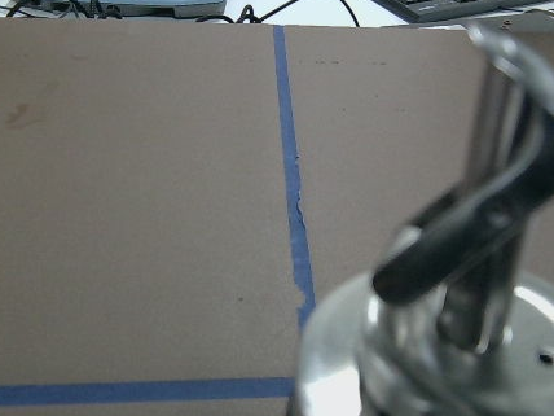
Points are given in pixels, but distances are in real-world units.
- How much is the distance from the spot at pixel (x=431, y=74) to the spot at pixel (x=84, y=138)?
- around 11.6 inches
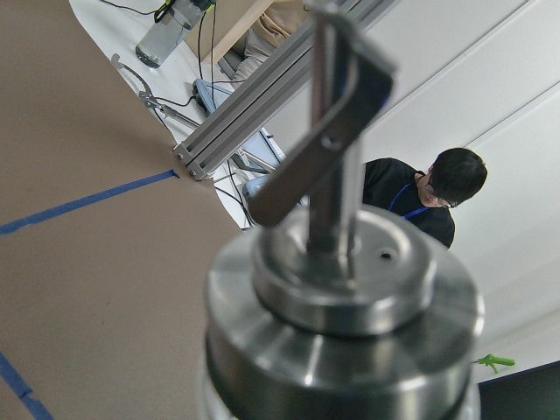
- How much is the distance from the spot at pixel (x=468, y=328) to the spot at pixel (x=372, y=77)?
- around 3.2 inches
